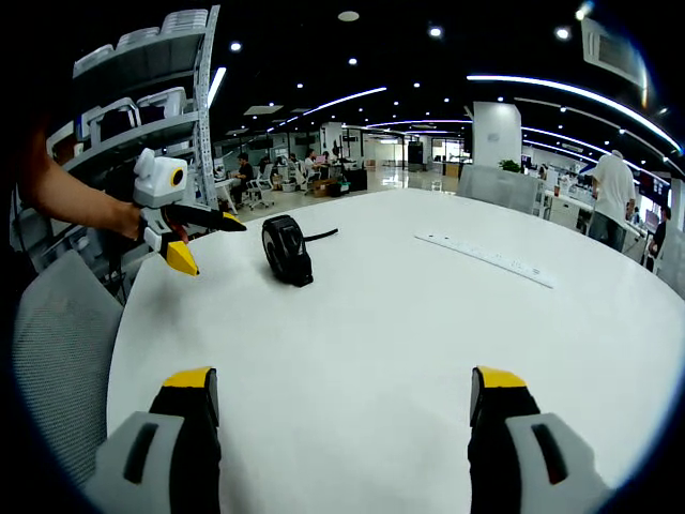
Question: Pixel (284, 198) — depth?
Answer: 483.1 cm

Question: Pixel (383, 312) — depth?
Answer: 25.5 cm

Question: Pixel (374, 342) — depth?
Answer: 21.4 cm

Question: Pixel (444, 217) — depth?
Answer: 58.7 cm

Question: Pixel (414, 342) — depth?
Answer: 20.9 cm

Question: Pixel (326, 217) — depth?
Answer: 60.8 cm

